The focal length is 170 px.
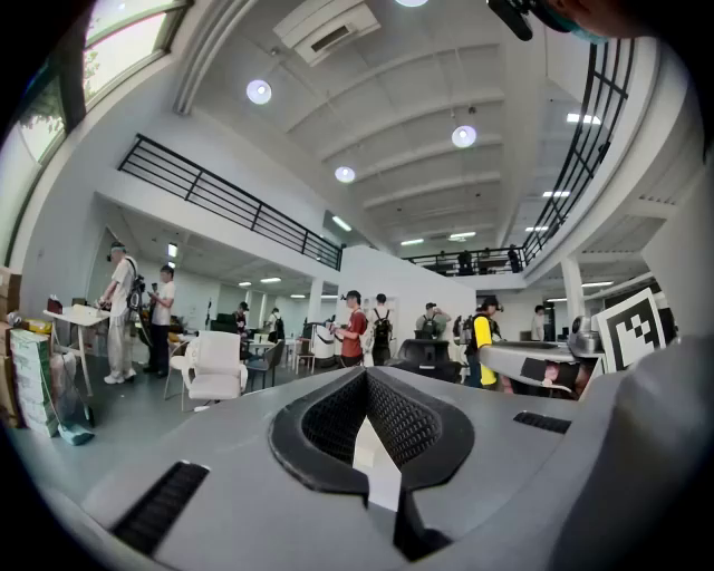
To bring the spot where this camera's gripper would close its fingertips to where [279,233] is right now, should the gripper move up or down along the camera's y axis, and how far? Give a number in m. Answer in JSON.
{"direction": "up", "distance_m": 1.326}

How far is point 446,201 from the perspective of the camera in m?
5.591

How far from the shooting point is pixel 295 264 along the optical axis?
3.916m

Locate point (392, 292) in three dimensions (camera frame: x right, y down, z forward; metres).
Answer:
(0.760, 0.188, 4.215)

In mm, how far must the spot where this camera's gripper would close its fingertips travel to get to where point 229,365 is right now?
1988

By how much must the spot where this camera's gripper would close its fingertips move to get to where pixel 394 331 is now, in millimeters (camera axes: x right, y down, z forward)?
(767, 1063, 3819)

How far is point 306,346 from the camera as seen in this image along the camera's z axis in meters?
3.522

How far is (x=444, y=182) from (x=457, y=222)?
2292mm

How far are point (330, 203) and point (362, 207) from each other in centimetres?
174.8

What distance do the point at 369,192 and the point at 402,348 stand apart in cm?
617.9

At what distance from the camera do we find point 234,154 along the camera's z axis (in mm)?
2596

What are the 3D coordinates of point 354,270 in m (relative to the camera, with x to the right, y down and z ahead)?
(-0.230, -0.440, 4.940)

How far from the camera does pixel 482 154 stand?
11.748ft

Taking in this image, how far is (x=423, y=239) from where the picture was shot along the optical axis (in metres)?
7.726

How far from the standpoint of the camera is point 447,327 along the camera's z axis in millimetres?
3427

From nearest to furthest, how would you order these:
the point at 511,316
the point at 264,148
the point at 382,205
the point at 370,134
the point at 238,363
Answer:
the point at 238,363 → the point at 264,148 → the point at 370,134 → the point at 511,316 → the point at 382,205

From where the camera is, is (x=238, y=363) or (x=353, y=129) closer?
(x=238, y=363)

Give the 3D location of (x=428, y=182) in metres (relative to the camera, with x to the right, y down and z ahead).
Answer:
(2.307, -3.565, 5.082)

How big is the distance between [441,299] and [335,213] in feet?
14.192

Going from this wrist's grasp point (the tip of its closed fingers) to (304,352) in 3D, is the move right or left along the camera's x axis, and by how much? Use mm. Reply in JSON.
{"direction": "left", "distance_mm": 1269}

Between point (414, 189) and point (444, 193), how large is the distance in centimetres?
111.0

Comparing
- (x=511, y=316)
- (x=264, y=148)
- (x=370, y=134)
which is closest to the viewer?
(x=264, y=148)

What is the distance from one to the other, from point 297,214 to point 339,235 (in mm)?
3441

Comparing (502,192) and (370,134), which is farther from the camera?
(502,192)

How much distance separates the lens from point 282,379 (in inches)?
99.58

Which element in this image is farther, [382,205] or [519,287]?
[382,205]

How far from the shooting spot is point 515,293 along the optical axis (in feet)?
14.305
